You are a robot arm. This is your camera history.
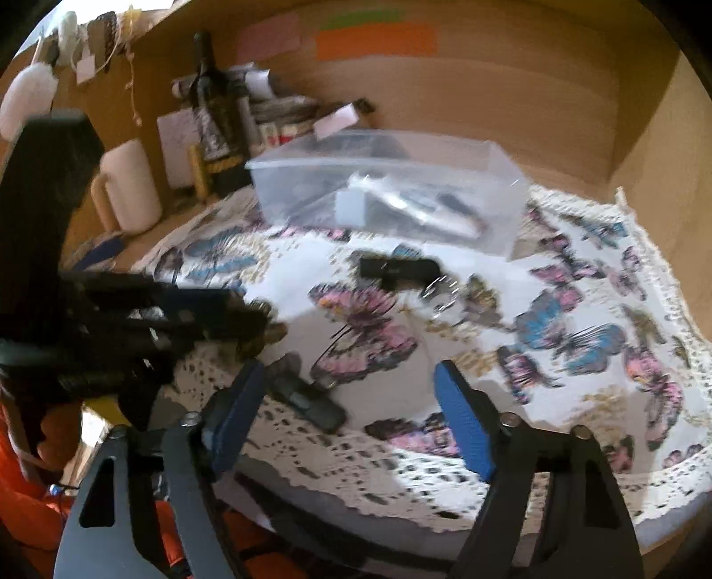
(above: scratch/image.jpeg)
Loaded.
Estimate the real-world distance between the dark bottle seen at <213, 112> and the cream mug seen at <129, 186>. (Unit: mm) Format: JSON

{"estimate_mm": 174}

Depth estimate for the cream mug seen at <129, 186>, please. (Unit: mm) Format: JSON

{"estimate_mm": 299}

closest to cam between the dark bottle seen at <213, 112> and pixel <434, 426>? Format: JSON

{"estimate": "pixel <434, 426>"}

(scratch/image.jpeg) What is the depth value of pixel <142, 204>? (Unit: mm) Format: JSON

{"estimate_mm": 331}

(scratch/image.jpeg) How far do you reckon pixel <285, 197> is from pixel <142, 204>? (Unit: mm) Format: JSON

{"estimate_mm": 283}

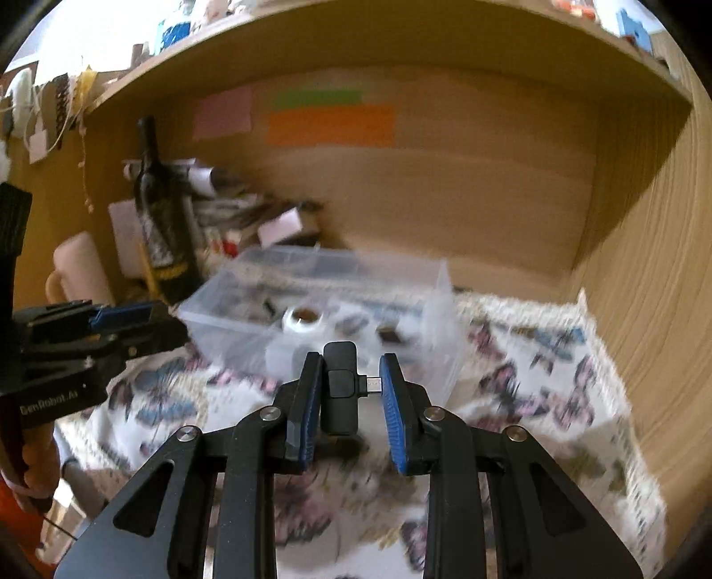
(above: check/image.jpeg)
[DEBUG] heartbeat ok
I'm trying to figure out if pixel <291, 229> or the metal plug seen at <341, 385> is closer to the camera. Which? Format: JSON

{"estimate": "metal plug seen at <341, 385>"}

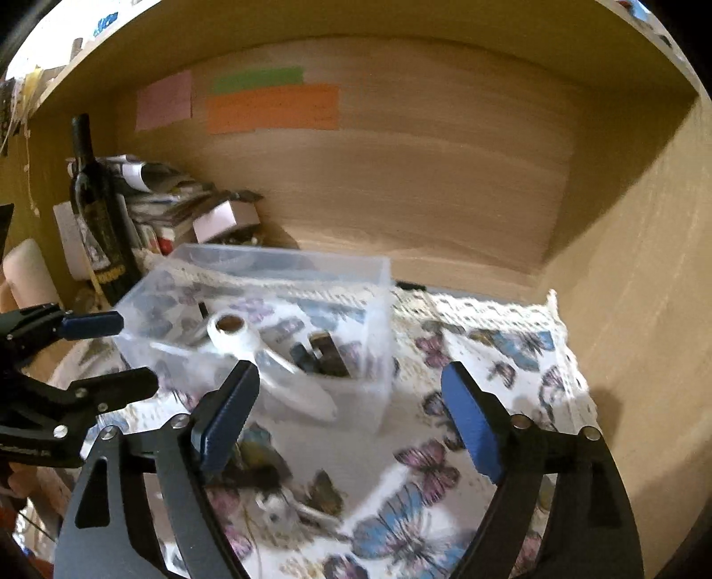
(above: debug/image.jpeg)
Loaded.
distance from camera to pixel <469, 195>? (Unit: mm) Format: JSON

{"estimate_mm": 316}

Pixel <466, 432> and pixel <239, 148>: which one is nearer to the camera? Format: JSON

{"estimate": "pixel <466, 432>"}

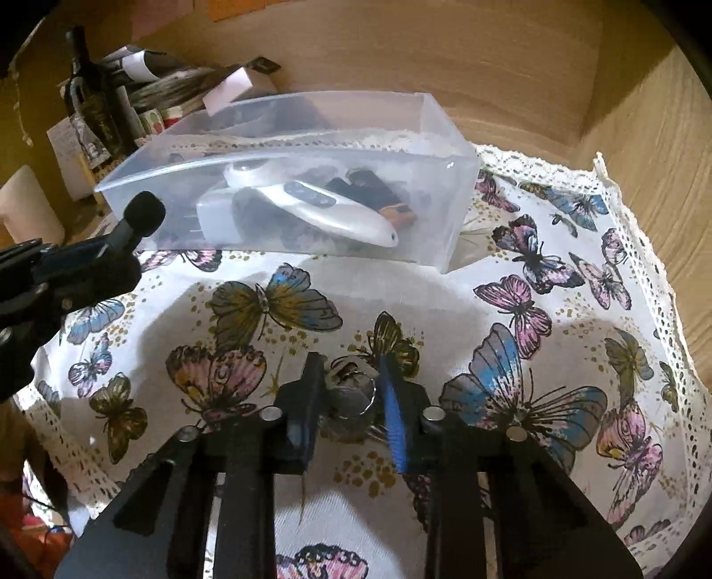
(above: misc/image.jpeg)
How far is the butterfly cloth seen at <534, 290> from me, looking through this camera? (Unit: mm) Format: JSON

{"estimate_mm": 153}

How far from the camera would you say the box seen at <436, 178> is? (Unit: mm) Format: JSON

{"estimate_mm": 117}

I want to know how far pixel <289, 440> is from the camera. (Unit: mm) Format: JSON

{"estimate_mm": 71}

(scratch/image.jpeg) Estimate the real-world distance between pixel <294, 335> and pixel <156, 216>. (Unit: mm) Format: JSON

{"estimate_mm": 380}

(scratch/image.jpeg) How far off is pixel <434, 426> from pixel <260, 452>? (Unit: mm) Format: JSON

{"estimate_mm": 86}

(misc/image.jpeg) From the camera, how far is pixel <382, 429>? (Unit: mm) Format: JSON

{"estimate_mm": 111}

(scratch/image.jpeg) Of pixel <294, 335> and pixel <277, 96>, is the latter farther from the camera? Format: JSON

{"estimate": true}

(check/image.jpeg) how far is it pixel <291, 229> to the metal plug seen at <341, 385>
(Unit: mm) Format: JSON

{"estimate_mm": 311}

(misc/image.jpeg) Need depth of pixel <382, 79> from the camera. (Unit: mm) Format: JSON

{"estimate_mm": 268}

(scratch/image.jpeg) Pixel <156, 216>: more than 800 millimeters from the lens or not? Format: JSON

{"estimate": false}

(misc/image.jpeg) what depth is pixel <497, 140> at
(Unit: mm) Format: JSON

{"estimate_mm": 292}

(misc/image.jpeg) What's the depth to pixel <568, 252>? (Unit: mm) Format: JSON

{"estimate_mm": 172}

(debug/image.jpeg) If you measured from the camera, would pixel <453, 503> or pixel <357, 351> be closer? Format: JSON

{"estimate": "pixel <453, 503>"}

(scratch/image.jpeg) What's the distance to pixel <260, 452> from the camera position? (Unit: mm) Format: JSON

{"estimate_mm": 114}

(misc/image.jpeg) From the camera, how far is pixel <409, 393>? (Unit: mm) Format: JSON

{"estimate_mm": 94}

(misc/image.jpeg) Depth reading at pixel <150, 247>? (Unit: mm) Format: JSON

{"estimate_mm": 185}

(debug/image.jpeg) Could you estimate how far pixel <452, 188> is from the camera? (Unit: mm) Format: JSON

{"estimate_mm": 316}

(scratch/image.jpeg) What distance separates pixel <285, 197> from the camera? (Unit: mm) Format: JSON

{"estimate_mm": 252}

